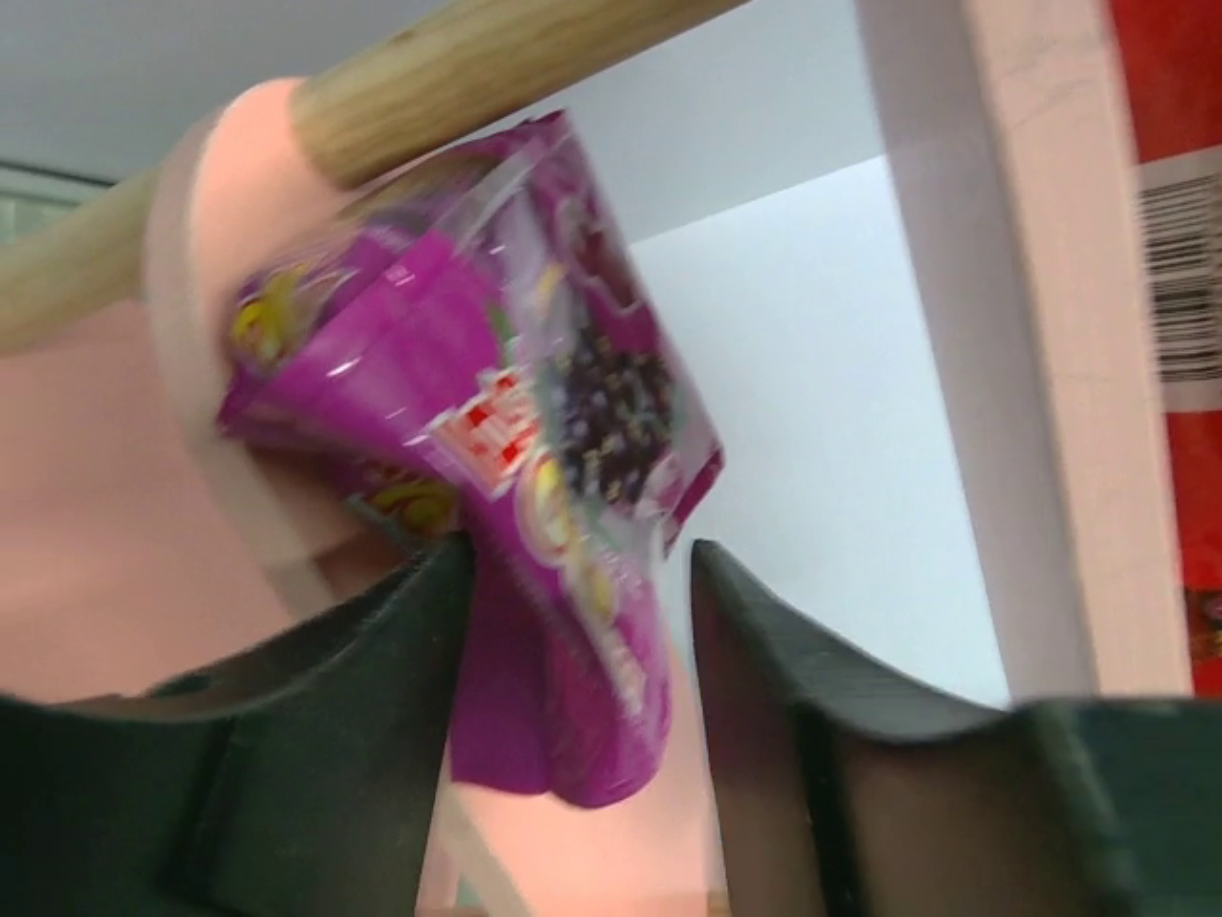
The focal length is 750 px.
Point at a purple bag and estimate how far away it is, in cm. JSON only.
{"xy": [464, 344], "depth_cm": 14.9}
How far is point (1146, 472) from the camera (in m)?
0.121
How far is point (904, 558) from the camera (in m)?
0.660
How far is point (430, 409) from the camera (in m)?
0.140
